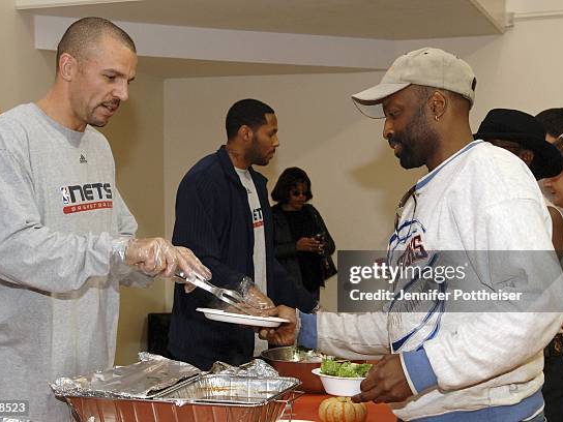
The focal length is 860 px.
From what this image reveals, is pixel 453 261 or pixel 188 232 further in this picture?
pixel 188 232

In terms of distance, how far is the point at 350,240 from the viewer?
6.56 metres

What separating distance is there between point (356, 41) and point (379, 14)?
2.67 ft

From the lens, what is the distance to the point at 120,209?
2369 mm

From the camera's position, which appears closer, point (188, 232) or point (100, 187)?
point (100, 187)

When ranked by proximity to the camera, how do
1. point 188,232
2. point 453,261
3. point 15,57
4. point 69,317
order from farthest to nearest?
point 15,57 > point 188,232 > point 69,317 > point 453,261

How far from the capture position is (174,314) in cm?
357

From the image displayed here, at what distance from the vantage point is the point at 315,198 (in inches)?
262

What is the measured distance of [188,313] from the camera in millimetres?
3476

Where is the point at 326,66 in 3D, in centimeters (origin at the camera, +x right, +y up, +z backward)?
(31, 101, -599)

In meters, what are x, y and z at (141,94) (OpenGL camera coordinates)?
(-1.06, 0.88, -6.52)

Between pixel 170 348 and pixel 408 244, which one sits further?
pixel 170 348

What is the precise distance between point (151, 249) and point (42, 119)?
0.46 metres

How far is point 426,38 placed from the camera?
6122mm

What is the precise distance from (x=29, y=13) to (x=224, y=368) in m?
3.37

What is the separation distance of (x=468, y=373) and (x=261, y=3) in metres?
3.57

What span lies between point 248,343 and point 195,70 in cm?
346

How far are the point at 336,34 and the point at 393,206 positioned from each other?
1.37 meters

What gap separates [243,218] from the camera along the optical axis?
11.5 ft

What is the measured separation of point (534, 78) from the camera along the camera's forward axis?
19.4 ft

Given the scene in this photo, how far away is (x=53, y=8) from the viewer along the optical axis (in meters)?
4.76

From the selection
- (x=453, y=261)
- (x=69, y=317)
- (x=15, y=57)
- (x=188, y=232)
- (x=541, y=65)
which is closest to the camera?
(x=453, y=261)

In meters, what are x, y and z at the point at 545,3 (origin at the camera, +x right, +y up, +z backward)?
(1.82, 1.43, -5.90)
